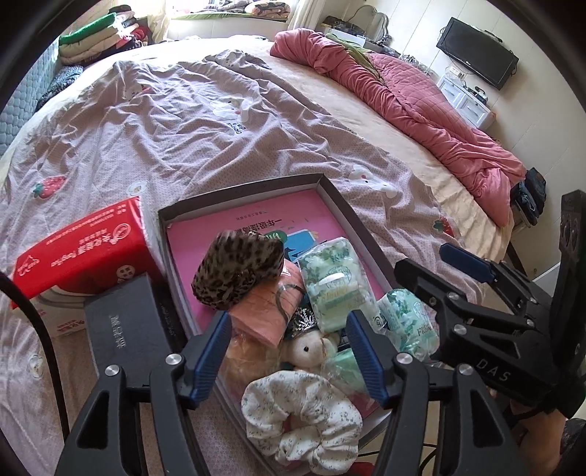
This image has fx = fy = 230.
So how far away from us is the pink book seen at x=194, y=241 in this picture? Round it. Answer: Approx. 0.23m.
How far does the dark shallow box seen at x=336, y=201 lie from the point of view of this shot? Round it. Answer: Approx. 0.29m.
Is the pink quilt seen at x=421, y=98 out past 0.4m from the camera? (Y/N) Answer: Y.
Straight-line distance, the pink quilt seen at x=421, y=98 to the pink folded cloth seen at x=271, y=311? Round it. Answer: Approx. 0.87m.
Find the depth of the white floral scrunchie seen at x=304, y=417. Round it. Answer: Approx. 0.13m.
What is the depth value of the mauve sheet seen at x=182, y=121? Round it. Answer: Approx. 0.34m.
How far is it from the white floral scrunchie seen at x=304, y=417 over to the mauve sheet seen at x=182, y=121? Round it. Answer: Approx. 0.49m.
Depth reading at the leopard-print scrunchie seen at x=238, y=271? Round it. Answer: Approx. 0.16m.
